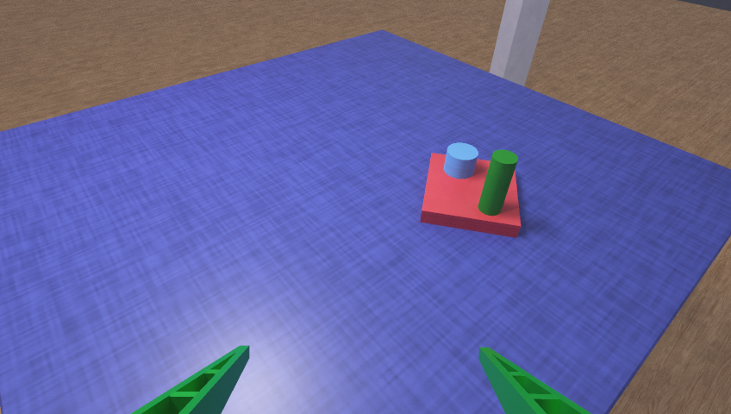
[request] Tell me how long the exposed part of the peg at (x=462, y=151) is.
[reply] 2.5 cm
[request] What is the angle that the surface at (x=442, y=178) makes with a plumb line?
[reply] 89 deg
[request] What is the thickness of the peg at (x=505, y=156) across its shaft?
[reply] 2.3 cm
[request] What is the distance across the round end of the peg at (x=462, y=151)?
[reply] 3.3 cm
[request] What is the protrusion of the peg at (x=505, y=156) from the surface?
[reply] 6.2 cm
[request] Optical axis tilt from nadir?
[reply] 48 deg
